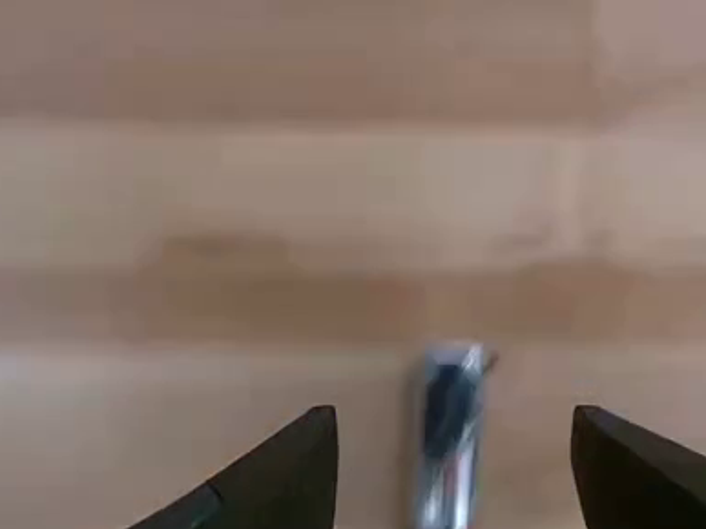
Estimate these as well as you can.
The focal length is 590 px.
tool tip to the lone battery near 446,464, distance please About 18 millimetres
